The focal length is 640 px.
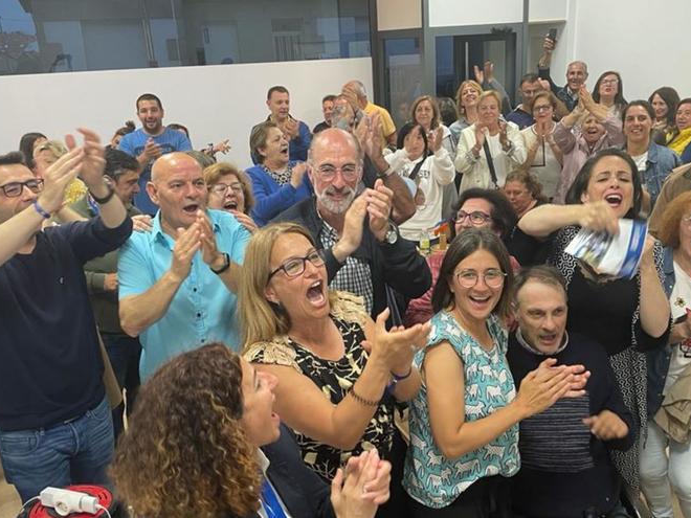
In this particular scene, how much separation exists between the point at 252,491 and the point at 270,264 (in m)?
0.78

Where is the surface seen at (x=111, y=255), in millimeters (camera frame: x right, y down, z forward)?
(-1059, -14, 2925)

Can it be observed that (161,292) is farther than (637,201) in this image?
No

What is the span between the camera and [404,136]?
504 cm

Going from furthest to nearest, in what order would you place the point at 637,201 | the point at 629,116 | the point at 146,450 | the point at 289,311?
the point at 629,116 → the point at 637,201 → the point at 289,311 → the point at 146,450

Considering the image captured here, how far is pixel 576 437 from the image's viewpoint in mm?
2108

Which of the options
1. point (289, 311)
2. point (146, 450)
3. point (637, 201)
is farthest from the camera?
point (637, 201)

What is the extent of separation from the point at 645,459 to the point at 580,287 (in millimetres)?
747

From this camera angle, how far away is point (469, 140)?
4753 mm

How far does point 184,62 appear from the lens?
655 cm

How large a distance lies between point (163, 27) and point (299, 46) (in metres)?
1.50

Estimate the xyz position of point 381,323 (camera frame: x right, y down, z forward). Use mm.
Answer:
(94, 168, 1648)

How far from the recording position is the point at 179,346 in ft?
7.53

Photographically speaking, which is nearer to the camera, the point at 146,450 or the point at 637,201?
the point at 146,450

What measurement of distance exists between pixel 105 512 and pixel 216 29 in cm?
586

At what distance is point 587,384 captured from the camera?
2138 millimetres

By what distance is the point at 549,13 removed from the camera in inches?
296

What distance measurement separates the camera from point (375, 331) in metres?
1.84

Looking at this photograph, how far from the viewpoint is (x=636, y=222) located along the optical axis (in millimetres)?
2023

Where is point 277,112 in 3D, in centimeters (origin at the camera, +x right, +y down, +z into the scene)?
(-61, -133, 582)

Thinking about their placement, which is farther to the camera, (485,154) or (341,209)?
(485,154)

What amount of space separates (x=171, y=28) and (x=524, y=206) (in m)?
4.58

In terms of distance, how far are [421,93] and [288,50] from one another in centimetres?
157
